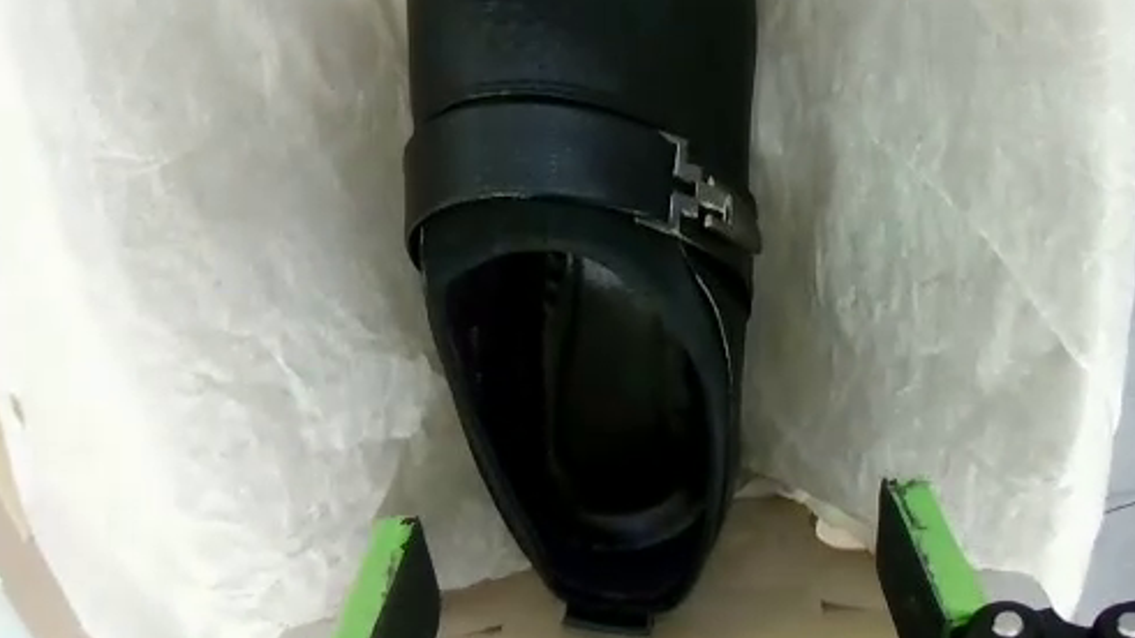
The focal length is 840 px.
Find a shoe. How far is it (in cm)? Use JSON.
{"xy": [583, 241], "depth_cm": 17.7}
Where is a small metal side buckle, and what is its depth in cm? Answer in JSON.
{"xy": [701, 202], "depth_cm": 19.2}
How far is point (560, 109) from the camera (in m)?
0.18
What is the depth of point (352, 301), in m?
0.20
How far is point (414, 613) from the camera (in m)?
0.12
